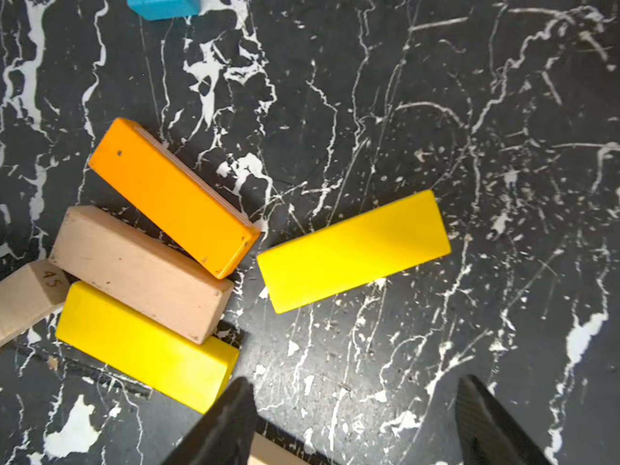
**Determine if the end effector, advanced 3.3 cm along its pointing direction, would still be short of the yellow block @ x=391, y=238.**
Yes.

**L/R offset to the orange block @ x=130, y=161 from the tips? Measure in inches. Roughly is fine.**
4 in left or so.

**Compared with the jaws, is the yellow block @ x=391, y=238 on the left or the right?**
Right, I think.

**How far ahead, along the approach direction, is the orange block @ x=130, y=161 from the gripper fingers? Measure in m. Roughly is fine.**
It's 0.09 m.

